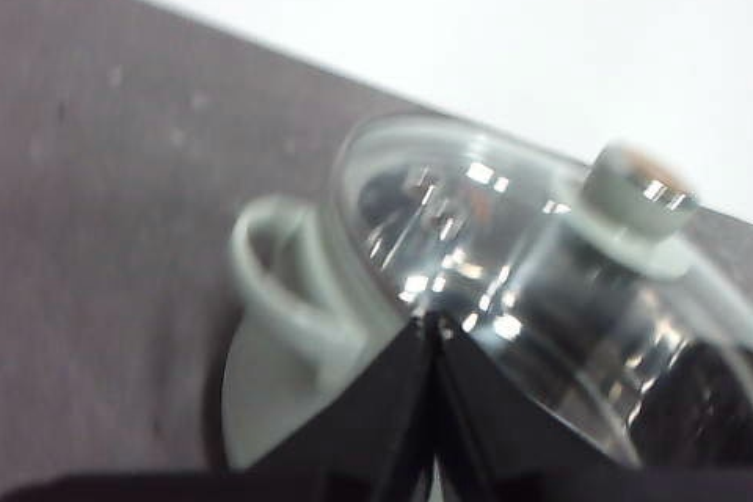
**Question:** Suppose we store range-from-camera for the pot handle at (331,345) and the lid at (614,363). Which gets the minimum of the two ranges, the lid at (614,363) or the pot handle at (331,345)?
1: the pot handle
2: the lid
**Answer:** 1

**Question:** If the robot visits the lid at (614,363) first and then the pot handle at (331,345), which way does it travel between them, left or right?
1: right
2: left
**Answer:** 2

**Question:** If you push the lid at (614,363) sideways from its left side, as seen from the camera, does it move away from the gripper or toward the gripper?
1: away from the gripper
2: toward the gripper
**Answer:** 1

